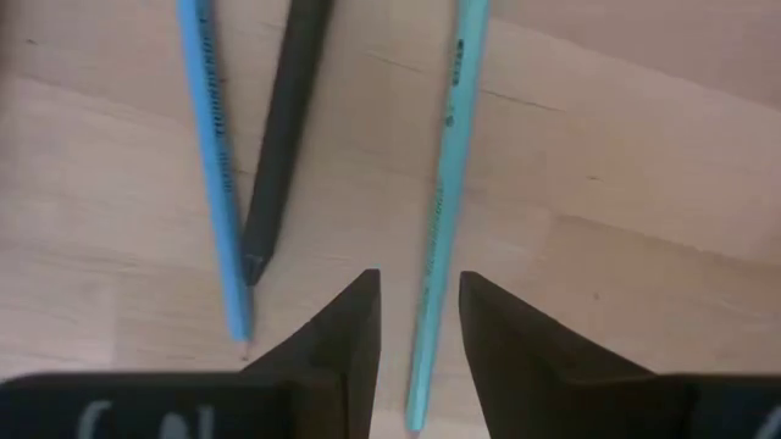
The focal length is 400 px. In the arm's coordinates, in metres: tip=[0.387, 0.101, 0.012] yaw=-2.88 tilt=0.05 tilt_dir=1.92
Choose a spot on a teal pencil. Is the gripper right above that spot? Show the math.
Teal pencil: at (448, 196)
Going straight down, the gripper lands at: (421, 247)
Offset right in the picture ≈ 0.008 m
Offset up in the picture ≈ 0.019 m
Picture right, in the arm's axes = (cos(yaw), sin(yaw)) = (cos(-2.88), sin(-2.88)) = (-0.966, -0.259)
Picture up, in the arm's axes = (-sin(yaw), cos(yaw)) = (0.259, -0.966)
Move = offset right × picture right + offset up × picture up = 0.008 × (-0.966, -0.259) + 0.019 × (0.259, -0.966) = (-0.003, -0.020) m
Goal = tip + move = (0.387, 0.101) + (-0.003, -0.020) = (0.384, 0.081) m
Length of the move = √((-0.003)² + (-0.020)²) = 0.02022 m
Lined up (within 0.02 m)? 0.02022 ≥ 0.02, so no
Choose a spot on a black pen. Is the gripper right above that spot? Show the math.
Black pen: at (277, 148)
Going straight down, the gripper lands at: (421, 247)
Offset right in the picture ≈ -0.041 m
Offset up in the picture ≈ 0.035 m
Picture right, in the arm's axes = (cos(yaw), sin(yaw)) = (cos(-2.88), sin(-2.88)) = (-0.966, -0.259)
Picture up, in the arm's axes = (-sin(yaw), cos(yaw)) = (0.259, -0.966)
Move = offset right × picture right + offset up × picture up = -0.041 × (-0.966, -0.259) + 0.035 × (0.259, -0.966) = (0.049, -0.023) m
Goal = tip + move = (0.387, 0.101) + (0.049, -0.023) = (0.436, 0.078) m
Length of the move = √(0.049² + (-0.023)²) = 0.054 m
Lined up (within 0.02 m)? 0.054 ≥ 0.02, so no
